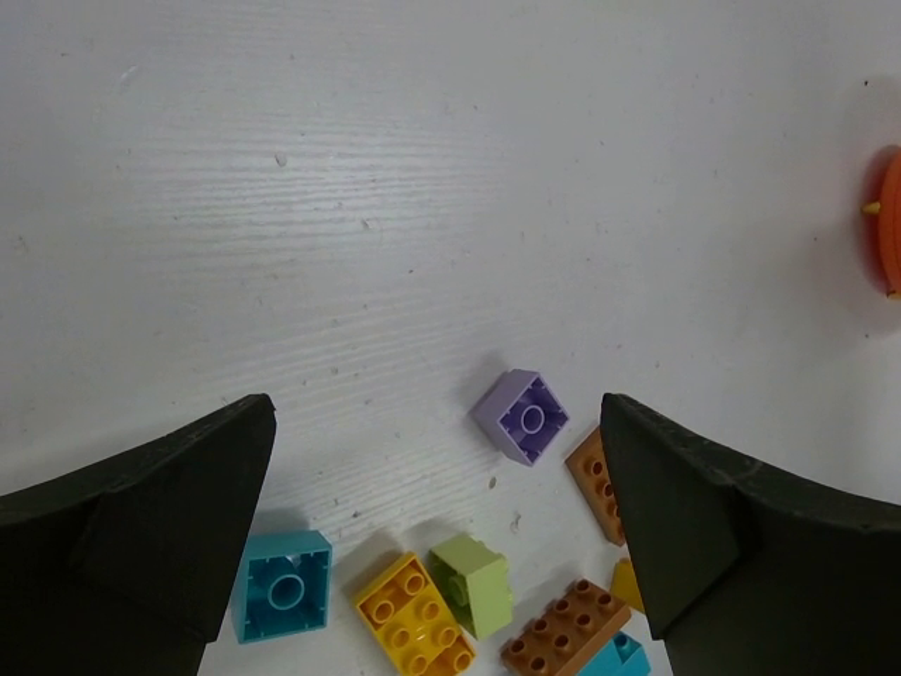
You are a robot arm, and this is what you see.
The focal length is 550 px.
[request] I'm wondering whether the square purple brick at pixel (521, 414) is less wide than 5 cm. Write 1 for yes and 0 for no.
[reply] 1
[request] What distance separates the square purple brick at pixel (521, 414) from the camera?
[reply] 24.9 cm
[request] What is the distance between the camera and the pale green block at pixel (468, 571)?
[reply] 23.2 cm
